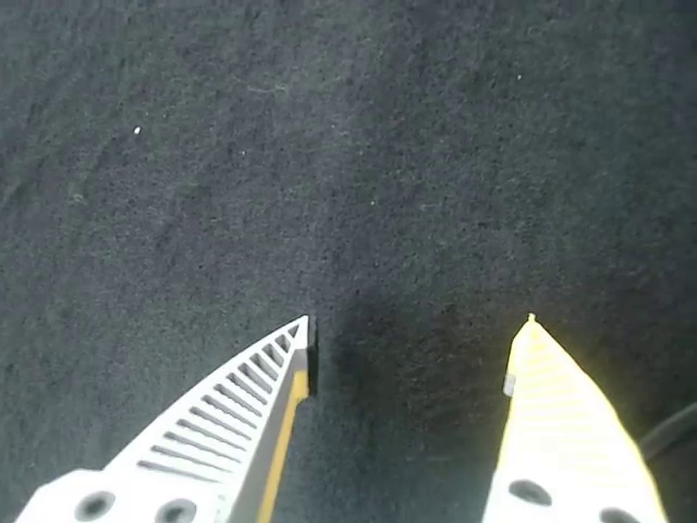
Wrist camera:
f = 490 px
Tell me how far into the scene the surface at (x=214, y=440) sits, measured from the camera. 0.087 m
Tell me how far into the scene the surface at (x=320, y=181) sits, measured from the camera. 0.138 m
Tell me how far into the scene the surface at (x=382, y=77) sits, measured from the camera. 0.135 m
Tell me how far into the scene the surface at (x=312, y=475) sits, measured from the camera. 0.136 m
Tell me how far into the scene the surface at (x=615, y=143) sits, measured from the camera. 0.118 m
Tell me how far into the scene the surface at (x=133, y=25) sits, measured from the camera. 0.158 m
